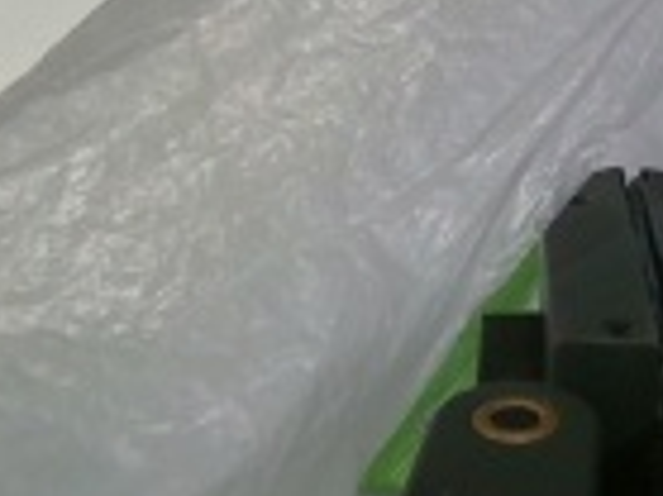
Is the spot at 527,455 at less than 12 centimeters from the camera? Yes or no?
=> Yes.
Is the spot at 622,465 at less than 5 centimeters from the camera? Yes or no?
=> No.
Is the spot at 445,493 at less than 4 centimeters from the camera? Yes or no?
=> No.
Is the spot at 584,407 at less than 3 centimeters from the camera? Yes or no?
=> No.
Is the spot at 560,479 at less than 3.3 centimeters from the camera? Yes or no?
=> No.
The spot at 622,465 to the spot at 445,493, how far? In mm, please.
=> About 20 millimeters.
